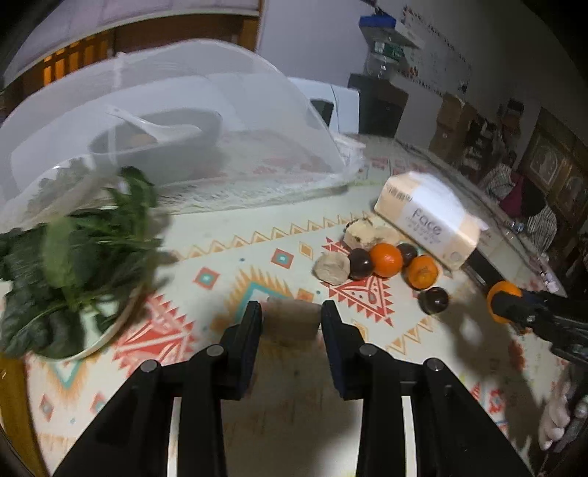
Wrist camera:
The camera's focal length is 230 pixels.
camera range to the patterned tablecloth at (228, 257): 20.0 centimetres
the tissue pack at (428, 217) camera range: 22.6 centimetres
the surface at (296, 146) compared to the surface at (368, 264), nearer: The surface at (368, 264)
closer: the surface at (164, 195) or the surface at (407, 128): The surface at (164, 195)
farther object (the surface at (320, 300) | the surface at (292, 313)): The surface at (320, 300)
viewer distance to the surface at (399, 200): 24.8 centimetres
